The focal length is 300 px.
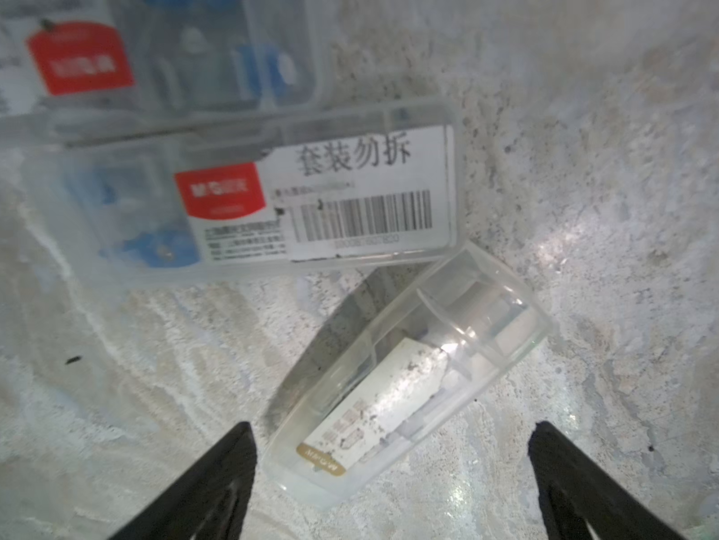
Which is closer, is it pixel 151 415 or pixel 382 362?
pixel 382 362

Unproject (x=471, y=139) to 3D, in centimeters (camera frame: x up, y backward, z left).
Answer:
(3.7, -8.9, -3.4)

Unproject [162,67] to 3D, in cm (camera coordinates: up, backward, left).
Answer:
(4.7, -7.9, 4.9)

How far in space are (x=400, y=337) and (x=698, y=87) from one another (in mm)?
107

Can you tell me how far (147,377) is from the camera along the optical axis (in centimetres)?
14.6

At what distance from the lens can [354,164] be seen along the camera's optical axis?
0.08 metres

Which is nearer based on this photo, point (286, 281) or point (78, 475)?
point (286, 281)

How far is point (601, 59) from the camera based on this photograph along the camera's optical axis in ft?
0.25

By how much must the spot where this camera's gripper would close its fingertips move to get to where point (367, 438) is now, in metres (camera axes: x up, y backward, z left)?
(-0.009, -0.019, 0.006)

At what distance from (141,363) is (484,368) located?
14.5cm

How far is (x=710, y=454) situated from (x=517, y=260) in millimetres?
130

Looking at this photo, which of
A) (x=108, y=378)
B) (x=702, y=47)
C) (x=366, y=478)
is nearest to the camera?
(x=702, y=47)

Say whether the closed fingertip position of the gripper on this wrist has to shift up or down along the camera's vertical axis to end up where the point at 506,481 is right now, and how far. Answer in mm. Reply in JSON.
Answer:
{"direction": "down", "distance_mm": 46}

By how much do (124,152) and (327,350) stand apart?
0.09m

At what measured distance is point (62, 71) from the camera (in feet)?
0.27

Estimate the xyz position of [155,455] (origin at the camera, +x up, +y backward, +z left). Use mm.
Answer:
(-89, -167, 105)

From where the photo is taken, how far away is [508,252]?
10.1 centimetres

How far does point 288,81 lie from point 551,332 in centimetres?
11.6

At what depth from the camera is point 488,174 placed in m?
0.09

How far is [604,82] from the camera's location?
78 mm

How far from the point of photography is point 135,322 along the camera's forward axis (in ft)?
0.44

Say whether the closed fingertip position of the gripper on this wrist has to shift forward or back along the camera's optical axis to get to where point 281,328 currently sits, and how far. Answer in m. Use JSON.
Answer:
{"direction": "forward", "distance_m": 0.031}

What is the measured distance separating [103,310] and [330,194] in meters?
0.12

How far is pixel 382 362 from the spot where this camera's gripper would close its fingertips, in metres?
0.02

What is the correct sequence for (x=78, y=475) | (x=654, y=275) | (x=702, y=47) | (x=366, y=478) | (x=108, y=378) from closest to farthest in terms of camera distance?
(x=702, y=47), (x=654, y=275), (x=366, y=478), (x=108, y=378), (x=78, y=475)

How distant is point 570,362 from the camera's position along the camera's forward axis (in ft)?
0.37

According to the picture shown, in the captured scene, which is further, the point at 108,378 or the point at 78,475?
the point at 78,475
